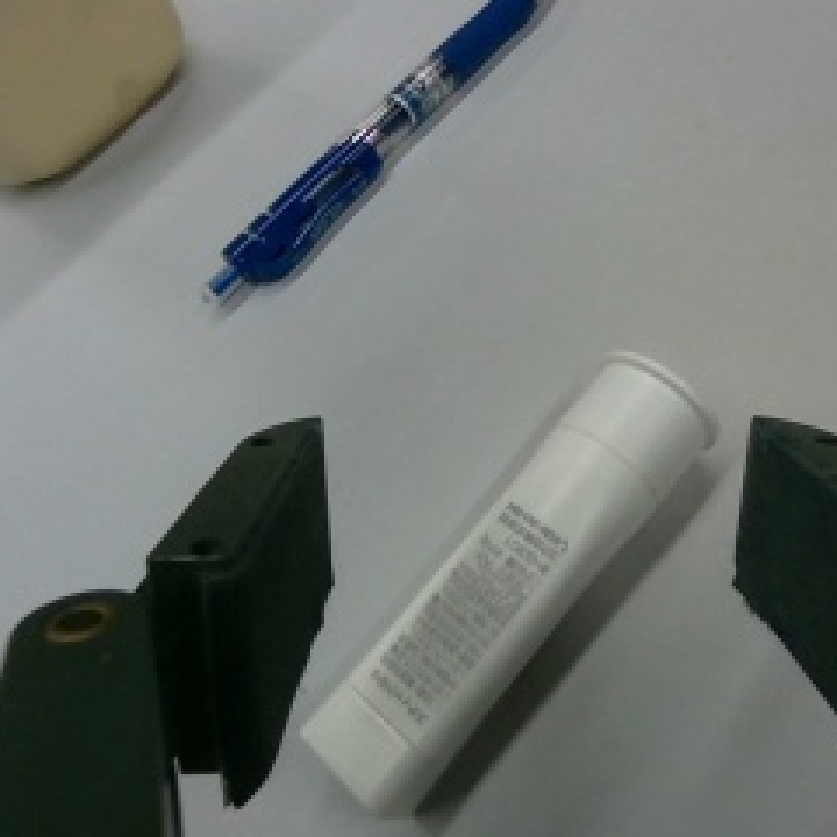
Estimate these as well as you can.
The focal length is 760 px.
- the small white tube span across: 2.2 cm
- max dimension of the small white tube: 8.8 cm
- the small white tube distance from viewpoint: 12.6 cm
